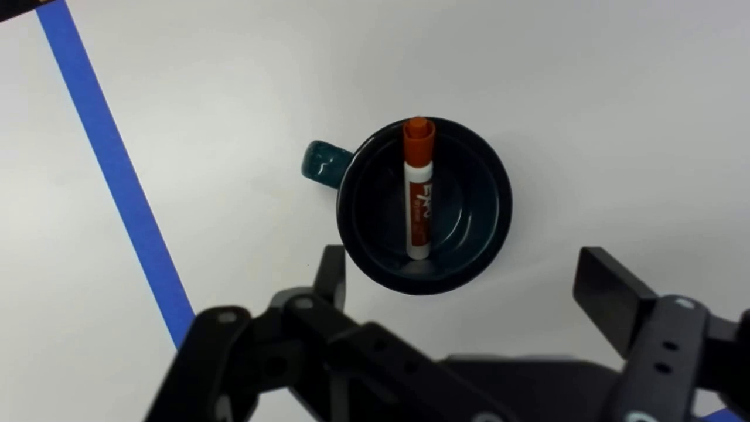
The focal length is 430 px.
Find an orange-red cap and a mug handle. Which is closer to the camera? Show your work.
Orange-red cap: pixel (418, 126), depth ≈ 22.8 cm
Mug handle: pixel (326, 159), depth ≈ 25.6 cm
Comparison: 22.8 < 25.6
Closer to the camera: orange-red cap
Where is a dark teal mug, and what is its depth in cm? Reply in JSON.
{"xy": [472, 200], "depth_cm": 30.3}
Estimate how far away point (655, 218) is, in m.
0.34
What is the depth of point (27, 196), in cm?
33.0
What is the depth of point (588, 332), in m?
0.34
